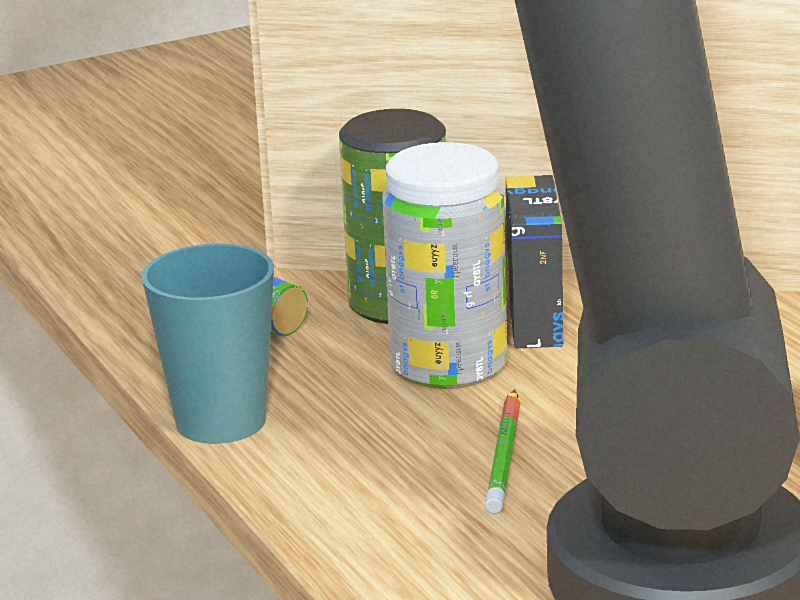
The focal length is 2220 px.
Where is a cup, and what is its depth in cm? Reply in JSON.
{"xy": [213, 337], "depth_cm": 122.5}
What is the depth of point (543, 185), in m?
1.370
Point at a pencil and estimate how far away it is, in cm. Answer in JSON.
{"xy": [503, 453], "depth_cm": 122.3}
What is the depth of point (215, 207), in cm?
157.1
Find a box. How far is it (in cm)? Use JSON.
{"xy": [534, 261], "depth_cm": 132.9}
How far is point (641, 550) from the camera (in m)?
1.073
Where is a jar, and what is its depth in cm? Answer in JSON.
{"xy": [445, 265], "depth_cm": 127.0}
